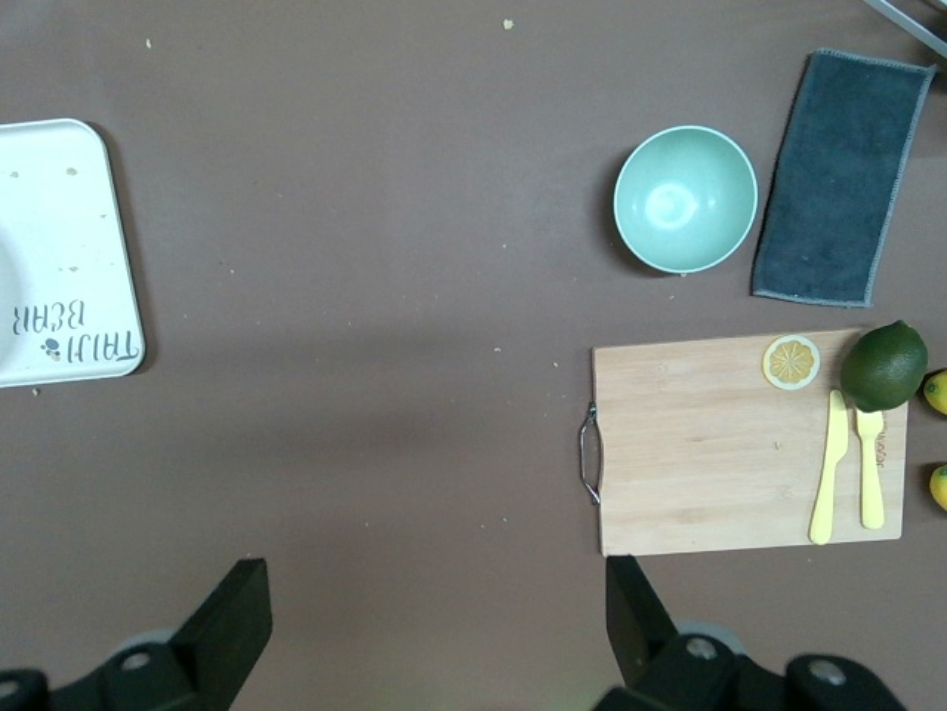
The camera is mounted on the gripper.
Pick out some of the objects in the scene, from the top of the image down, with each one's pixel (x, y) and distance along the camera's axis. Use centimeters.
dark blue cloth: [844, 151], 56.4 cm
turquoise bowl: [685, 199], 56.6 cm
white tray: [68, 311], 61.0 cm
lemon slice: [792, 362], 59.2 cm
yellow knife: [838, 425], 60.1 cm
wooden cutting board: [700, 452], 61.3 cm

